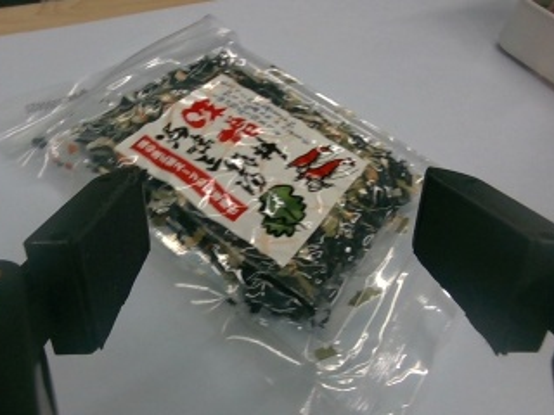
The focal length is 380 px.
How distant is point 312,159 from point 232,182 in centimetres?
5.5

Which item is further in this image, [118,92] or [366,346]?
[118,92]

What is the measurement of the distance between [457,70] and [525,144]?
0.315 feet

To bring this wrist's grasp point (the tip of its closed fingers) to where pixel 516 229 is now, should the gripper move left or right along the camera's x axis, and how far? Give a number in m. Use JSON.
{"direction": "right", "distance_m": 0.047}

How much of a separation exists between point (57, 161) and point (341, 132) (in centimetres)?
17.6

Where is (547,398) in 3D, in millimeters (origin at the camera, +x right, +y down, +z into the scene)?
(131, 93, 188)

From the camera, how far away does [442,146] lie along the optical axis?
28.6 centimetres

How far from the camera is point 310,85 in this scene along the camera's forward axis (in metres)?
0.300

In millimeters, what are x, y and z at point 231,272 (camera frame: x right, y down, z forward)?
(-22, 30, 175)

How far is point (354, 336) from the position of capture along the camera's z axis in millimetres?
182

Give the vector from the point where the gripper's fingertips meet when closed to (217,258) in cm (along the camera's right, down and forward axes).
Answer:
(-2.8, 2.9, 7.0)

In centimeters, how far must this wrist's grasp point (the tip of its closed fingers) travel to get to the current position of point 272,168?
11.4

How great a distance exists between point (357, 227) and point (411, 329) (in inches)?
2.30

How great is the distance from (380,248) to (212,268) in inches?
3.68

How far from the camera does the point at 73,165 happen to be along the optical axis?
19.9 cm

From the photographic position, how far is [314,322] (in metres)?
0.175

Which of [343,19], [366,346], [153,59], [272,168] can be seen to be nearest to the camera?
[366,346]

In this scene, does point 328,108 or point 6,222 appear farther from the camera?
point 328,108

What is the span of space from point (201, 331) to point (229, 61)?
0.197 metres

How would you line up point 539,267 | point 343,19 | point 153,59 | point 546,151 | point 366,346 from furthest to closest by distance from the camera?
1. point 343,19
2. point 546,151
3. point 153,59
4. point 366,346
5. point 539,267

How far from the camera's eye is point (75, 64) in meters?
0.263

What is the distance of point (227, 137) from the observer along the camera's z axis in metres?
0.228

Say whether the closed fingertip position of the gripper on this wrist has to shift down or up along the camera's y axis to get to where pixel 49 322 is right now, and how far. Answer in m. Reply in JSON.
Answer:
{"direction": "down", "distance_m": 0.026}

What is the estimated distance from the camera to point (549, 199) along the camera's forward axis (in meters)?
0.274

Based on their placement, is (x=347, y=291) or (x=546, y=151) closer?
(x=347, y=291)

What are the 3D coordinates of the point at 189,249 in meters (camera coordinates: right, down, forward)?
(-0.042, 0.020, 0.179)

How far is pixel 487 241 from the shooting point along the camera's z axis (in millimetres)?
81
